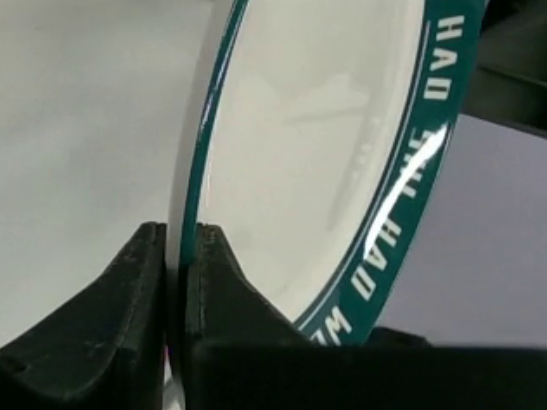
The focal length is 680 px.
Query: distance from camera to the spot at pixel [331, 339] in cm? Round it.
Result: 25
Query: Find the real distance, not the image one, between the spot at pixel [137, 14] and the spot at pixel [495, 291]. (Unit: cm) Round it.
Result: 57
Query: The spot at pixel [449, 120] — depth in cm? Round it.
Result: 29
Query: depth from camera for the spot at pixel [99, 149]
(Unit: cm) Round it.
Result: 48
Query: The spot at pixel [461, 42] is how far from the camera in cm? Round it.
Result: 27
